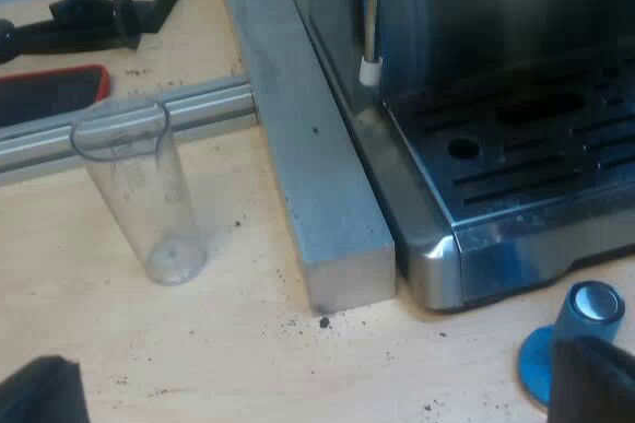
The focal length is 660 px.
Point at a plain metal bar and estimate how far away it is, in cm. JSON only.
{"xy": [314, 160], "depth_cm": 39.9}
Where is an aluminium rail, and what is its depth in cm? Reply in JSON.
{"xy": [22, 148], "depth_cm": 48.3}
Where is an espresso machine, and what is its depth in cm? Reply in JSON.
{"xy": [504, 213], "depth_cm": 35.4}
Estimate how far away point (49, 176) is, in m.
0.493
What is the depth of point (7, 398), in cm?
9.8
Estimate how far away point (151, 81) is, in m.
0.553
